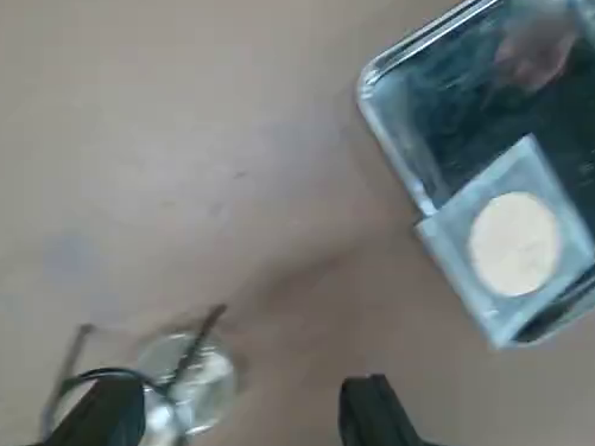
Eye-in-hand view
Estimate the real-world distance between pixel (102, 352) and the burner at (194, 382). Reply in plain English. That's roughly 7.9 cm.
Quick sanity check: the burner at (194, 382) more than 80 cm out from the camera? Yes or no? No.
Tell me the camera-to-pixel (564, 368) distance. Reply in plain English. Looks like 40.5 cm.
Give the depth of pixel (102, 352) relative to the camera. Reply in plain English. Somewhere near 36.6 cm.
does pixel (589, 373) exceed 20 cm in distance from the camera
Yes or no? Yes.
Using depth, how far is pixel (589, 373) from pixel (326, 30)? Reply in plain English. It's about 36.8 cm.
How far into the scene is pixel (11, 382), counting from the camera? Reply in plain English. 36.1 cm from the camera.
